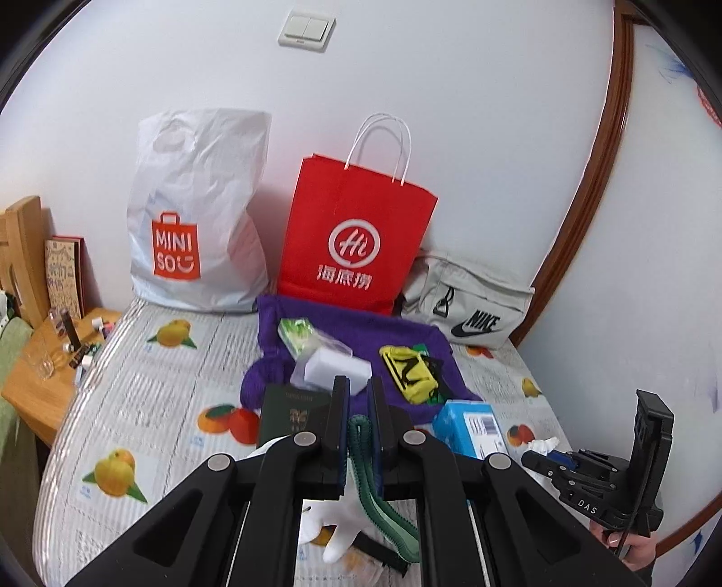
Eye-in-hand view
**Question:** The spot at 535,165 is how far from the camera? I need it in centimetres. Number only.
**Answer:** 51.5

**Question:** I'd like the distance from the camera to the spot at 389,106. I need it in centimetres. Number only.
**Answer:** 41.8

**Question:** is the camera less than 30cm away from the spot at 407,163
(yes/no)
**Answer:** No.

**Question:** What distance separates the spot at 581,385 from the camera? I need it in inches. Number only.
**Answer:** 21.7

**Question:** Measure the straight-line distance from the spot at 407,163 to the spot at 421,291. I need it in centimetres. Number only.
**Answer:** 26.6

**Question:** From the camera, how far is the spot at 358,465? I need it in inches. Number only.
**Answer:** 3.7

